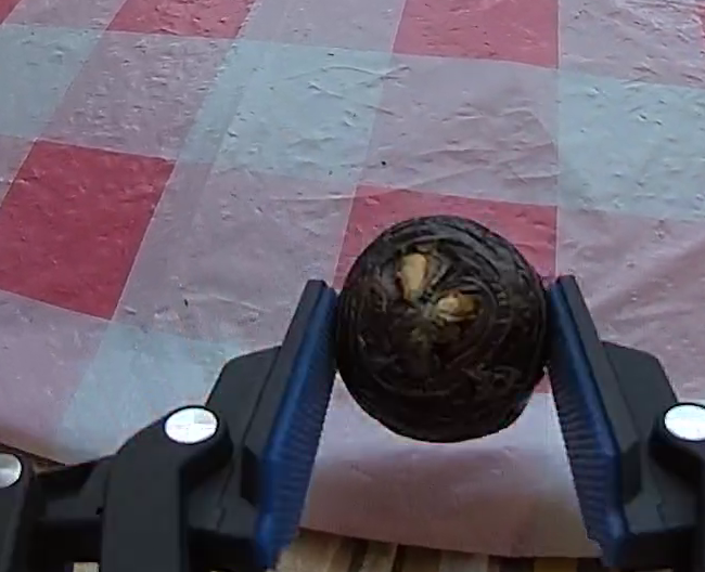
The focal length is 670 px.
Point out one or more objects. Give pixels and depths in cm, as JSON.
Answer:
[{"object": "dark round fruit", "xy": [443, 328], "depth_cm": 10.6}]

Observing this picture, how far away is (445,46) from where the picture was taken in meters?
0.214

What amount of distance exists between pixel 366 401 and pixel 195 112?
0.129 metres

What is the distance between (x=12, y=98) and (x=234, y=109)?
0.091 meters

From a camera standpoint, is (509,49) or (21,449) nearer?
(21,449)

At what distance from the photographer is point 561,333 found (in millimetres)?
103

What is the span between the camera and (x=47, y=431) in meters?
0.156

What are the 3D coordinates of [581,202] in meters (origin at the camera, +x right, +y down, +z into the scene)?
(0.064, -0.022, 0.179)

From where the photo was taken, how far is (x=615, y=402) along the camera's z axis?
8.3 centimetres

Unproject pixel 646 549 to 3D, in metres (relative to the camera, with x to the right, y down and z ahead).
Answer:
(0.032, 0.032, 0.067)

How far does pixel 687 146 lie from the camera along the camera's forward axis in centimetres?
18.6

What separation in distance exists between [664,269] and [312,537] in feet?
0.370

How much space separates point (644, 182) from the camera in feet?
0.592

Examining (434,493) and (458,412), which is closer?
(458,412)

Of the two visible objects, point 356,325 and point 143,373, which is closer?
point 356,325

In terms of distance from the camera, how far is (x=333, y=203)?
18.7 centimetres

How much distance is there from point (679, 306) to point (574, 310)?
75mm

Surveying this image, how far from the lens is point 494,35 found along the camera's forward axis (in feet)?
0.703
